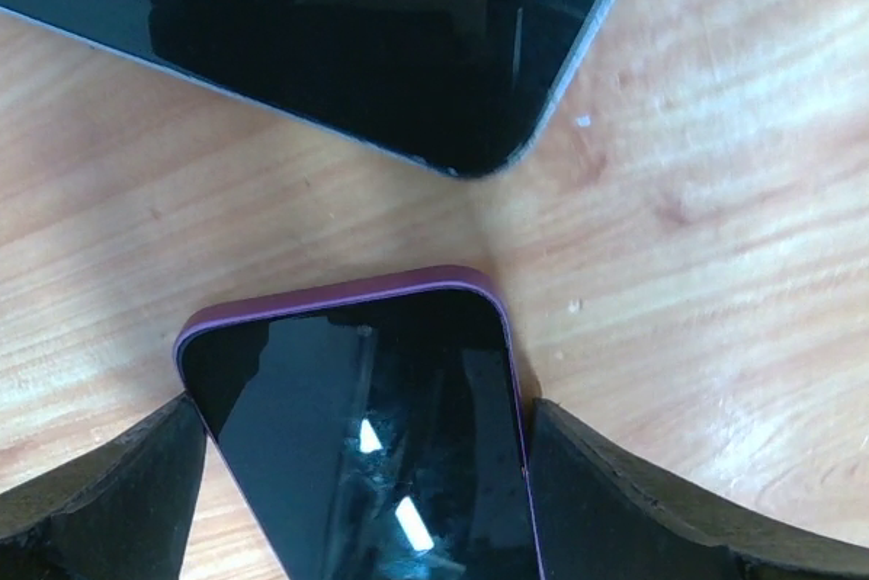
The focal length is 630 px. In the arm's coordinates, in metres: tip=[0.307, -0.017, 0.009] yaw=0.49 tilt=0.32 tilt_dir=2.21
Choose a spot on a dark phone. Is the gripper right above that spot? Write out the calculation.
Dark phone: at (350, 383)
Spot straight below the gripper: (367, 408)
Offset right in the image ≈ -0.004 m
Offset up in the image ≈ 0.012 m
Image right, in the arm's axes = (cos(yaw), sin(yaw)) = (cos(0.49), sin(0.49)) = (0.882, 0.471)
Image up, in the arm's axes = (-sin(yaw), cos(yaw)) = (-0.471, 0.882)
Move = offset right × image right + offset up × image up = -0.004 × (0.882, 0.471) + 0.012 × (-0.471, 0.882) = (-0.009, 0.009) m
Goal = tip + move = (0.307, -0.017) + (-0.009, 0.009) = (0.298, -0.008) m
Length of the move = √((-0.009)² + 0.009²) = 0.013 m
Lined up (within 0.02 m)? 0.013 < 0.02, so yes
